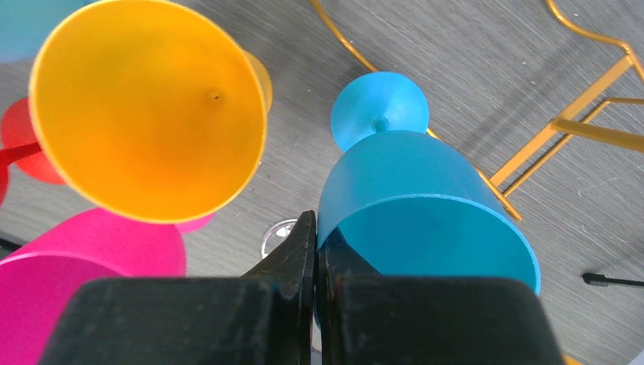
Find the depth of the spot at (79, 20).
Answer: 111 millimeters
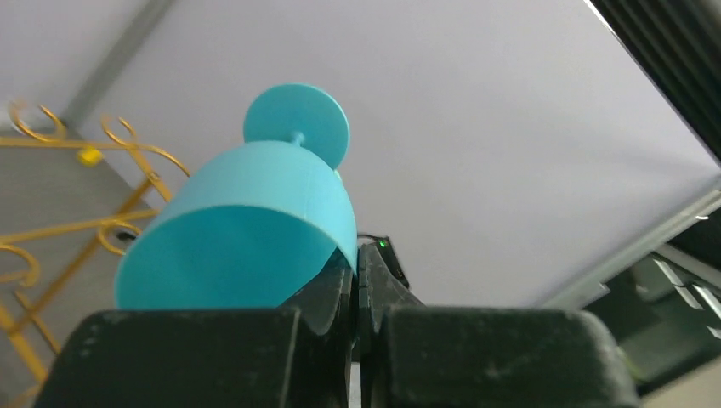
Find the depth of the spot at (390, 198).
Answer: 794 millimeters
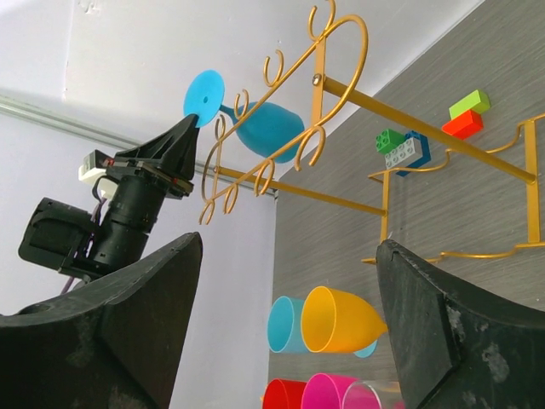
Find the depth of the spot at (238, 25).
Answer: 687 millimeters
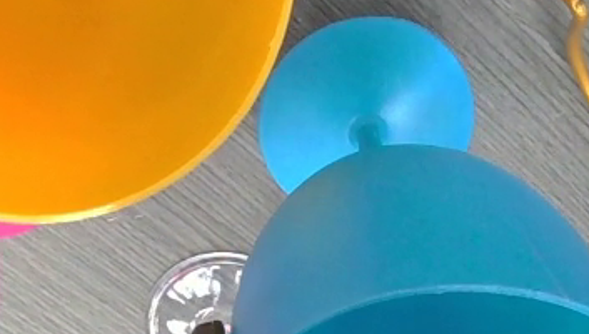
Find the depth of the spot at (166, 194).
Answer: 293 millimeters
